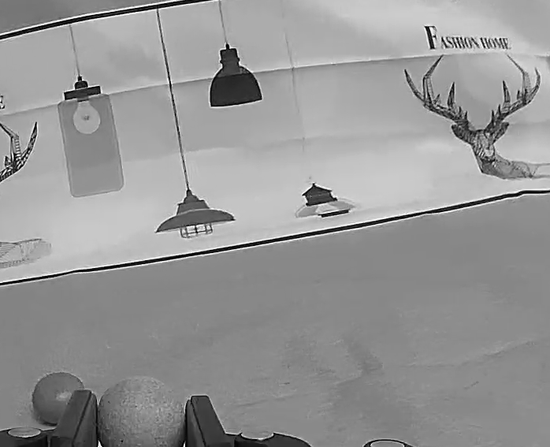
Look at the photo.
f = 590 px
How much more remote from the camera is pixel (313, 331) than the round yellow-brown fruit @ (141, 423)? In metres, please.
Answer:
Roughly 0.322 m.
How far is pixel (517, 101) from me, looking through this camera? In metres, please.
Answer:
It's roughly 0.693 m from the lens.
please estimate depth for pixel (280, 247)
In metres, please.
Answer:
0.558 m from the camera.
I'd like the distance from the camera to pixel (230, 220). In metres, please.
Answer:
That's 0.615 m.
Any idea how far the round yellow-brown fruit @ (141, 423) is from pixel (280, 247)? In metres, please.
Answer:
Somewhere around 0.436 m.
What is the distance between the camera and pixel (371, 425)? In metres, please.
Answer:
Approximately 0.357 m.
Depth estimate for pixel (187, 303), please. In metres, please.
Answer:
I'd say 0.489 m.
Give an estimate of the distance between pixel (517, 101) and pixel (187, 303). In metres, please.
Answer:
The distance is about 0.489 m.
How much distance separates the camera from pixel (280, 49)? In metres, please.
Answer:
0.642 m, roughly.
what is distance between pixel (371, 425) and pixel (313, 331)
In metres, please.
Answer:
Roughly 0.105 m in a straight line.
